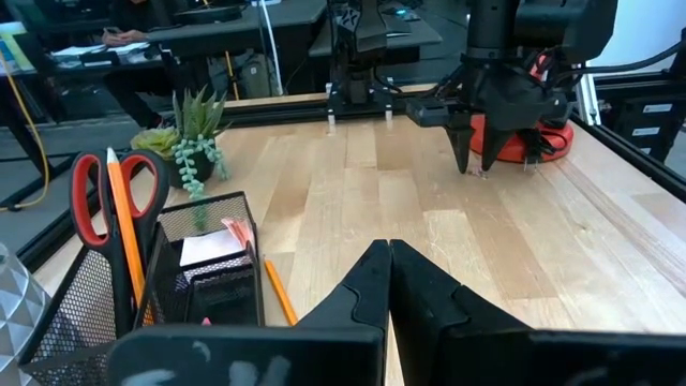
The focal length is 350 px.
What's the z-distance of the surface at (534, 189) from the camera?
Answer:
416 mm
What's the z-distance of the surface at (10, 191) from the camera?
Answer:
2320 mm
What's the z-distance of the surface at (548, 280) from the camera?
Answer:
302 mm
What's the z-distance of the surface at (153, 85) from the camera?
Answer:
2393 mm
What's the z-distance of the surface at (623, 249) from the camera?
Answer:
324 mm
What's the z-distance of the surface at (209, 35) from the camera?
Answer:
907 mm
